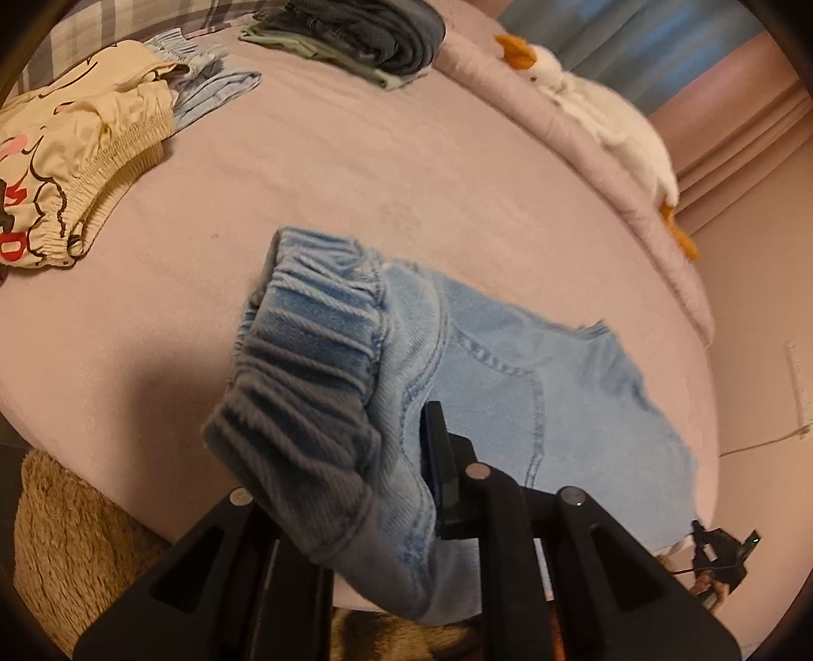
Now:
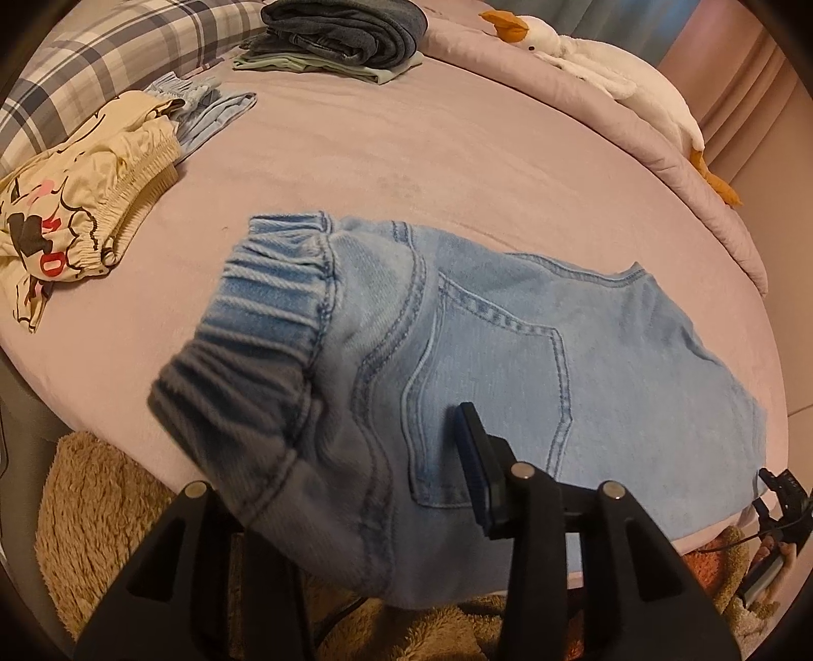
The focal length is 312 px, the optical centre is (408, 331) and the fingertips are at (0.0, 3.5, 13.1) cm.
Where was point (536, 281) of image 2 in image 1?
[519, 326]
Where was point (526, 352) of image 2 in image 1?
[510, 390]
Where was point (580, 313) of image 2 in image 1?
[552, 360]
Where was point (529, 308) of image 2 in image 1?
[512, 350]
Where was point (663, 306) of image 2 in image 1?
[621, 360]
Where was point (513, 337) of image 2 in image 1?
[499, 375]
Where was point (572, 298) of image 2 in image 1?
[547, 346]
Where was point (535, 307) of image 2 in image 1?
[517, 350]
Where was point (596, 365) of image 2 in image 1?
[562, 406]
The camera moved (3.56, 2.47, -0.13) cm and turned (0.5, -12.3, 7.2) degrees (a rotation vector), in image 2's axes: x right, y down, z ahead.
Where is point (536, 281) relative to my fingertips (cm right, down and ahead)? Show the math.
Match in image 1: (519, 326)
Lens distortion: small
Without the rotation = (519, 326) rotated by (-0.5, 12.3, -7.2) degrees = (600, 308)
Parallax in x = 600 - 536 = 64 px
Pixels from centre = 600 - 408 = 192 px
Depth = (focal length * move right - pixels from centre * move ahead) / parallax = (312 * 3.56 - 192 * (-0.13)) / 64 = (1110.72 - (-24.96)) / 64 = 1135.68 / 64 = 17.7 cm
Right of the camera ~ 7.9 cm
Down from the camera ~ -3.1 cm
Offset = (right, down, depth) - fingertips = (7.9, -3.1, 17.7) - (0.0, 3.5, 13.1) = (7.9, -6.6, 4.6) cm
Between the fingers? no
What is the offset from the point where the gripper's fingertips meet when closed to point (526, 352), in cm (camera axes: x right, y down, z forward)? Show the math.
Match in image 1: (510, 390)
Lens distortion: small
Without the rotation = (510, 390) rotated by (-0.5, 12.3, -7.2) degrees = (599, 380)
Parallax in x = 599 - 526 = 73 px
Pixels from centre = 599 - 408 = 191 px
Depth = (focal length * move right - pixels from centre * move ahead) / parallax = (312 * 3.56 - 191 * (-0.13)) / 73 = (1110.72 - (-24.83)) / 73 = 1135.55 / 73 = 15.6 cm
Right of the camera ~ 6.2 cm
Down from the camera ~ 1.1 cm
Offset = (right, down, depth) - fingertips = (6.2, 1.1, 15.6) - (0.0, 3.5, 13.1) = (6.2, -2.4, 2.5) cm
Between the fingers? no
